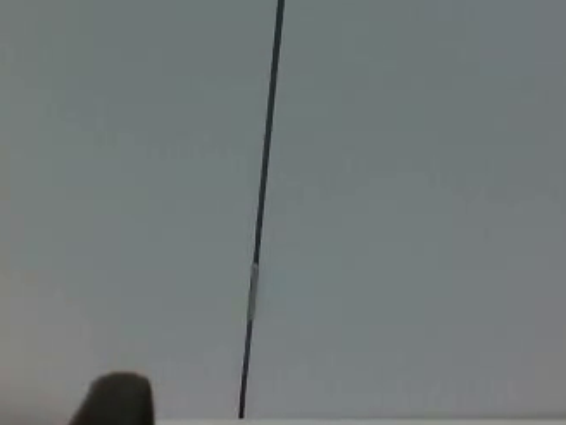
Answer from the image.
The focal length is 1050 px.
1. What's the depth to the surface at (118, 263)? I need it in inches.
I'd estimate 26.4in.
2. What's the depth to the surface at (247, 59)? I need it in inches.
I'd estimate 23.2in.
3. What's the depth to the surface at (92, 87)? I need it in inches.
I'd estimate 23.1in.
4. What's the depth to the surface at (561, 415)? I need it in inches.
I'd estimate 31.9in.
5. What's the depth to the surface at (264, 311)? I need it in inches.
I'd estimate 28.0in.
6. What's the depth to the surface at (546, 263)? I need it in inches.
I'd estimate 28.1in.
